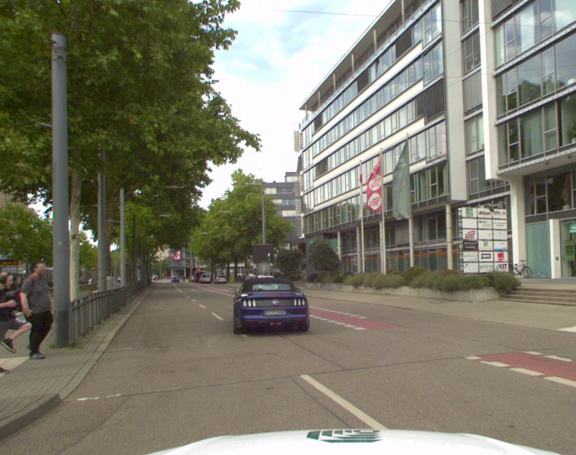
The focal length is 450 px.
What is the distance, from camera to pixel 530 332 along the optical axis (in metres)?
10.1

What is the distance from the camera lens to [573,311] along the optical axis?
1329 centimetres

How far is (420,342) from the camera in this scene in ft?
29.8

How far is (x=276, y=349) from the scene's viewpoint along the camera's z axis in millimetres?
8788

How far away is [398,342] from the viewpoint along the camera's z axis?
9.15 m

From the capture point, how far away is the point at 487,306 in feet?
53.7

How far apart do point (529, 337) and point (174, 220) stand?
170ft

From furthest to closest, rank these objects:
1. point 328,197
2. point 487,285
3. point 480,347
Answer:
point 328,197 → point 487,285 → point 480,347

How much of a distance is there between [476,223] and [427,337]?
11.6 meters

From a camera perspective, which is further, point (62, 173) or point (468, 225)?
point (468, 225)

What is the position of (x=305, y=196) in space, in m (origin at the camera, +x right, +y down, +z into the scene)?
(2.79, -4.39, 65.76)

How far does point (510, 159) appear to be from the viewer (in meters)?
26.9

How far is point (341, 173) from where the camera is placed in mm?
53207

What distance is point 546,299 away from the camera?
16.3 metres

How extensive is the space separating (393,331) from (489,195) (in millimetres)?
24072

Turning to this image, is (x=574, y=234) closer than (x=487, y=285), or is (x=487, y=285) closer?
(x=487, y=285)

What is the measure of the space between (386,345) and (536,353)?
9.04 ft

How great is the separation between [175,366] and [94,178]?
321 inches

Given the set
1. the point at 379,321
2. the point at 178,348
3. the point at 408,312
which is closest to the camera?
the point at 178,348

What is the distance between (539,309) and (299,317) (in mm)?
9371

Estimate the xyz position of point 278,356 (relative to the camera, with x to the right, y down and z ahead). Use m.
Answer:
(-0.15, 2.31, 8.01)

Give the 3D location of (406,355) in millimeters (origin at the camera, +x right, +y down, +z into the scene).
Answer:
(2096, 2221, 7517)

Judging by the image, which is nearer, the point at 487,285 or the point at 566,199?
the point at 487,285
